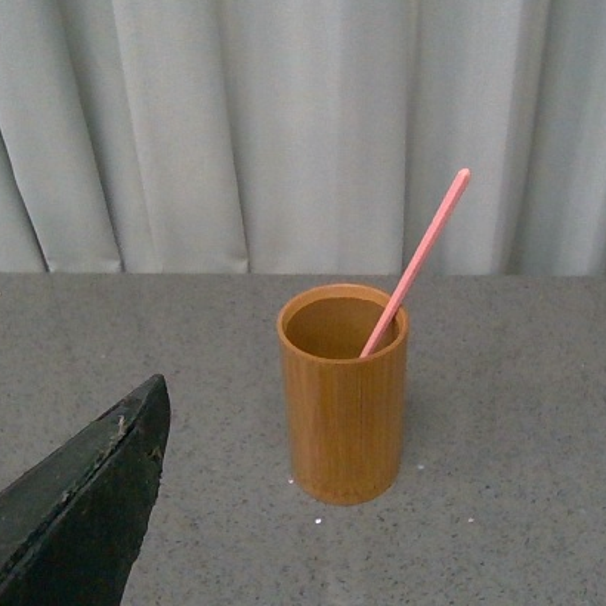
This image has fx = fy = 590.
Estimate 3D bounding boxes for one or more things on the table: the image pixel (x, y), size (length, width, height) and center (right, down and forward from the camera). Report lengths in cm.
1. brown cup: [346, 410], [8.0, 7.9, 12.8], [2.7, 6.5, 40.6] cm

